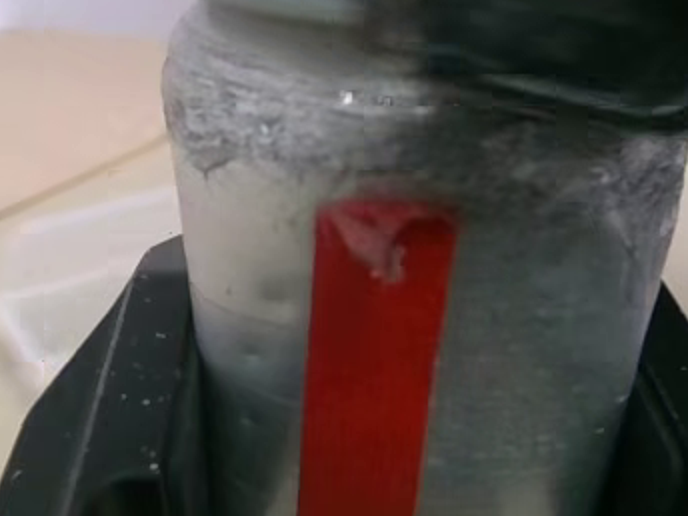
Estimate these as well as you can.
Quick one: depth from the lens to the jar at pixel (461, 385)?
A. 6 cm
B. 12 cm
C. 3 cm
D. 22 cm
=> A.
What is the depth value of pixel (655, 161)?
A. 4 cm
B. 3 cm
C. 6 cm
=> C.
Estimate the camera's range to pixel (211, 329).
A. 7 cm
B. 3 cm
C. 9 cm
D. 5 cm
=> A.
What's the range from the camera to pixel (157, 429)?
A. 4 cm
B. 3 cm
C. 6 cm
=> C.
